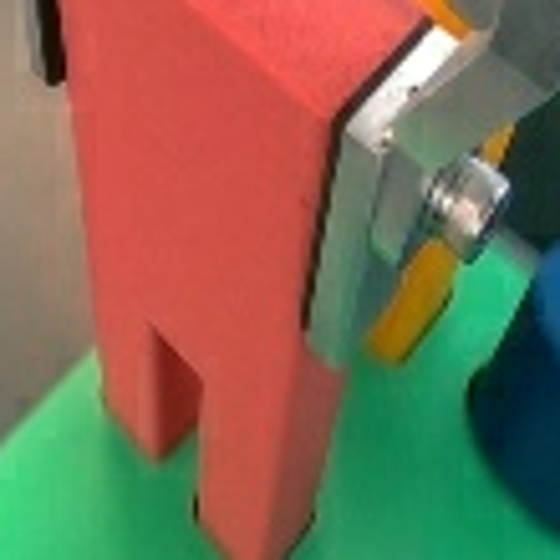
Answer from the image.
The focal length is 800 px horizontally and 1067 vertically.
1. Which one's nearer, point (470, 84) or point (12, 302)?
Point (470, 84).
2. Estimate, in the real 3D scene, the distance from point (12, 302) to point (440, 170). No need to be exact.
Approx. 9 inches.
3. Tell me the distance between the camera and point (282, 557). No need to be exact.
Approx. 8 inches.
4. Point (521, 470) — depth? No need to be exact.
Approx. 9 inches.
